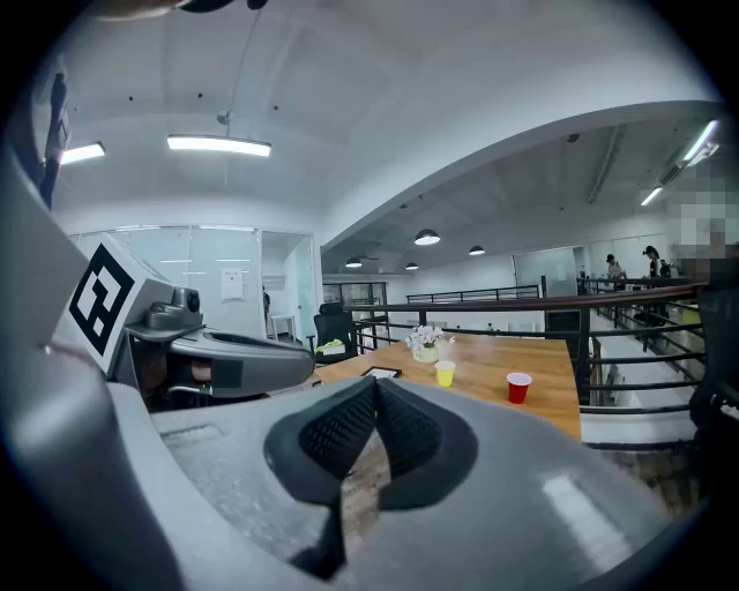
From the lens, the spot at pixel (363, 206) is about 224 cm away.
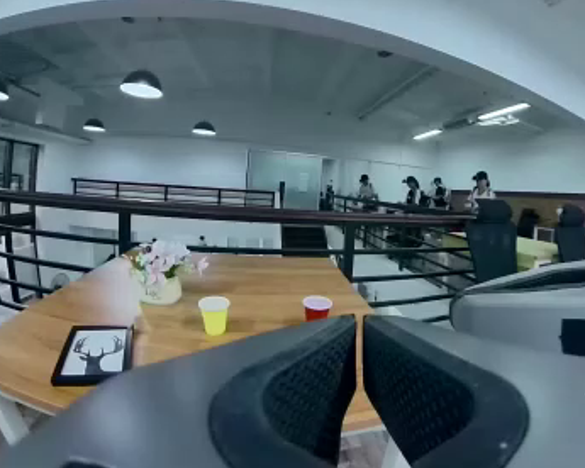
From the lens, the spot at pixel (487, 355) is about 6 cm away.
